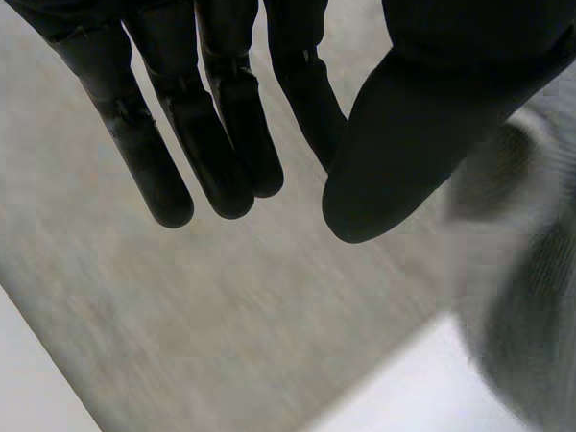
| point (x=260, y=383) depth value (metres) | 0.655 |
| point (x=384, y=252) range from camera (metres) | 0.715 |
| viewer distance to point (x=109, y=238) (metres) | 0.657 |
| depth reading for point (x=409, y=277) (metres) | 0.714 |
| point (x=166, y=316) camera distance (metres) | 0.651 |
| distance from point (x=139, y=332) to point (x=409, y=277) (metres) | 0.499 |
| distance from camera to point (x=139, y=332) (metres) | 0.643 |
| depth reading for point (x=110, y=226) (metres) | 0.659 |
